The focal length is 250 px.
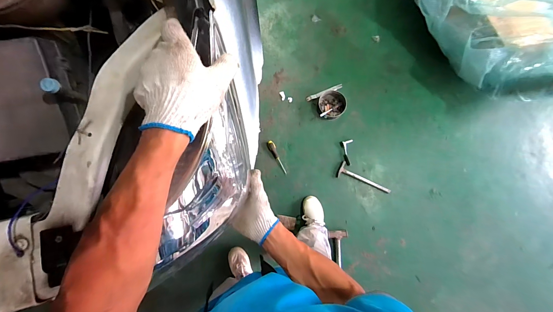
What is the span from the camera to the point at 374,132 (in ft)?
5.010

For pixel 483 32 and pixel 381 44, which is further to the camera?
pixel 381 44

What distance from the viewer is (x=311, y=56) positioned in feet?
5.245

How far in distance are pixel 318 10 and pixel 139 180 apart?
67.23 inches

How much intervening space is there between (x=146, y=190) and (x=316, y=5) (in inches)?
68.76

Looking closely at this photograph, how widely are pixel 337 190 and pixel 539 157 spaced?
120.6 cm

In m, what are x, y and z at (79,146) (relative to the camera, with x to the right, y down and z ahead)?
(-0.282, -0.014, 0.363)

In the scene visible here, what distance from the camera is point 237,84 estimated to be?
0.411 meters

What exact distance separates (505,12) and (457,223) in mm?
1054

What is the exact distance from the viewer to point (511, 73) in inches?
46.15

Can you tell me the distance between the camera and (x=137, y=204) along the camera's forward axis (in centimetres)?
27.1

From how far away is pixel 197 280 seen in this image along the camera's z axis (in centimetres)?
139.8

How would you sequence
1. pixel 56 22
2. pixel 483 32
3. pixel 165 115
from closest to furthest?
1. pixel 165 115
2. pixel 56 22
3. pixel 483 32

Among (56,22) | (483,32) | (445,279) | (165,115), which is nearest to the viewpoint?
(165,115)

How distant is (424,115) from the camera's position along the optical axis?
1.553 metres

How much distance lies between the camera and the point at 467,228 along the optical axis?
4.541 ft

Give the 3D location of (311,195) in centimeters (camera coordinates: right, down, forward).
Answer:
(20.0, 22.4, 144.0)

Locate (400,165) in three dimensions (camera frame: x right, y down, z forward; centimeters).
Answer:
(72.9, 5.4, 150.0)

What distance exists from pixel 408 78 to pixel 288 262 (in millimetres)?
1517

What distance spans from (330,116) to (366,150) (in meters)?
0.303

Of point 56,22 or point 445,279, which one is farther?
point 445,279

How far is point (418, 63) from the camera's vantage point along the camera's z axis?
5.392ft

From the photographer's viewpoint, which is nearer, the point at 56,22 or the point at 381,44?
the point at 56,22
